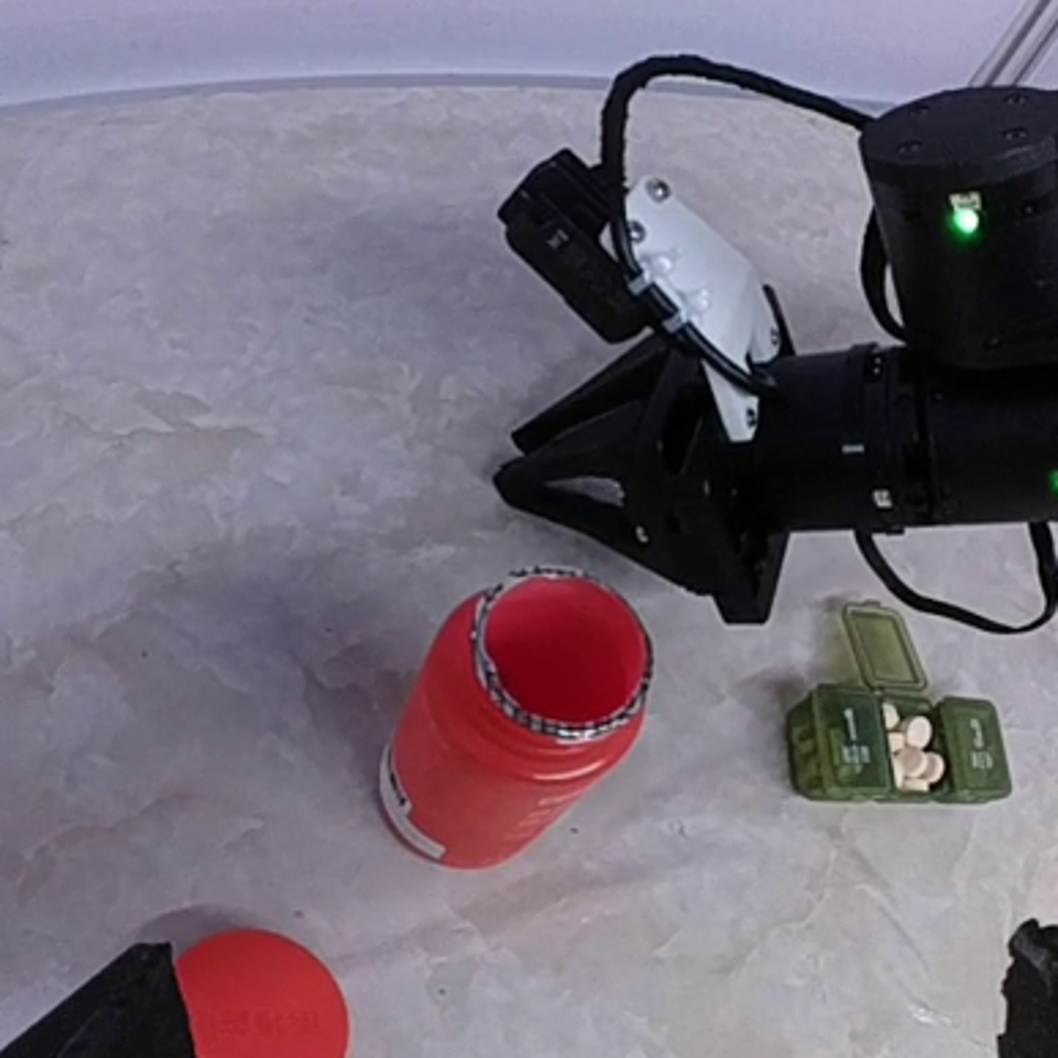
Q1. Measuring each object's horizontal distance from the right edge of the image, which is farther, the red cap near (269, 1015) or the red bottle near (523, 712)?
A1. the red cap

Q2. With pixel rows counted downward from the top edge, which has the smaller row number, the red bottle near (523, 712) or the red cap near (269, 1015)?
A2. the red bottle

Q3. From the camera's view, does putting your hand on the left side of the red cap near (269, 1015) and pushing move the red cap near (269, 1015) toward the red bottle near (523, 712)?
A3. yes

